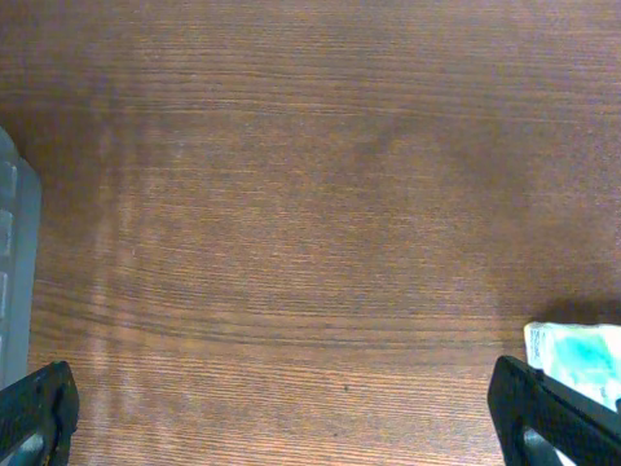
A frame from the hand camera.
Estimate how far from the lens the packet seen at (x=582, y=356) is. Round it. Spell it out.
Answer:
twenty-four centimetres
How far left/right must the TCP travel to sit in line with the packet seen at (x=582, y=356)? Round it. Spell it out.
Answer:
right by seventeen centimetres
